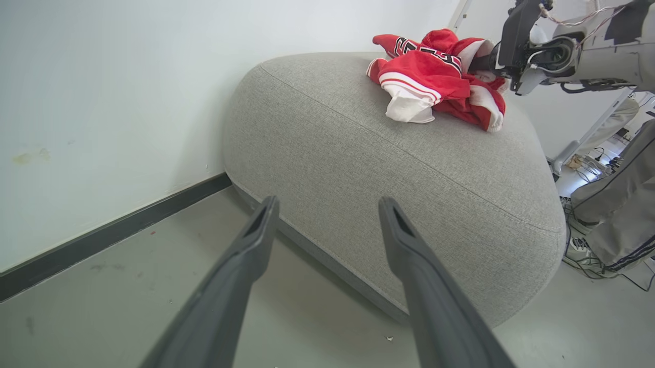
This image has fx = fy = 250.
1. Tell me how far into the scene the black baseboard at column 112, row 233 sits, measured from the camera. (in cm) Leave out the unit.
40.8
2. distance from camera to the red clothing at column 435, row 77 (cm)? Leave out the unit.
32.1
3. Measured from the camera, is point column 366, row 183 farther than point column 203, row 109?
No
